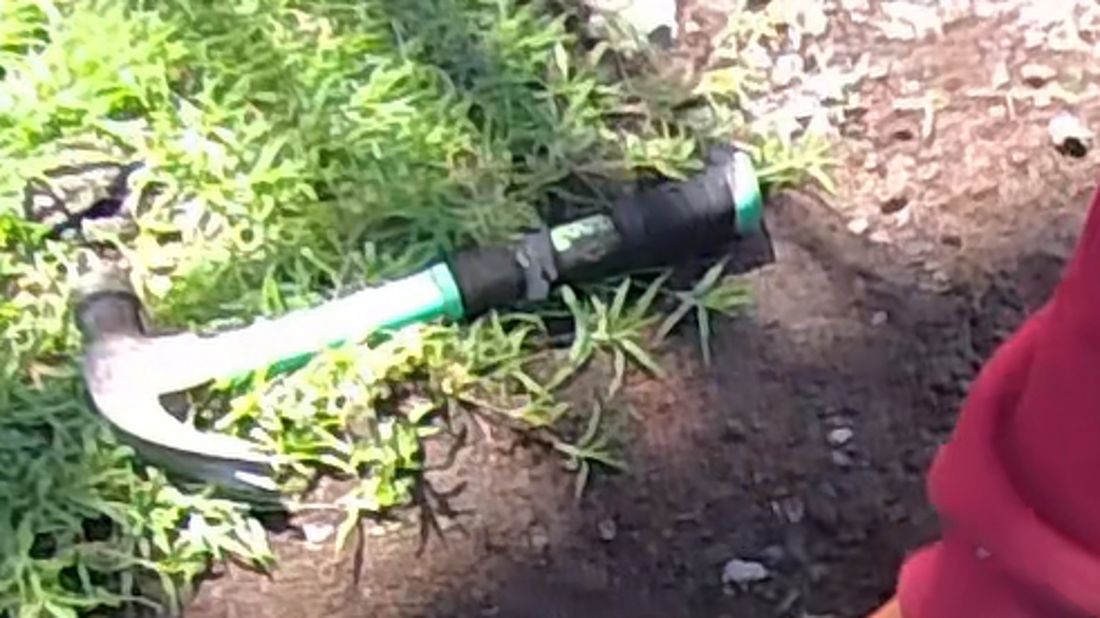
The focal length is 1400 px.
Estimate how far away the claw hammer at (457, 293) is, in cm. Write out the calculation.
Opposite edges: (79, 336), (761, 228)
Actual size parallel to the image plane: about 31.0 cm
Size in the image = sqrt((761 - 79)^2 + (336 - 228)^2) = 690 px
Distance = focal length * actual size / size in the image = 1400 * 31.0 / 690 = 62.9 cm
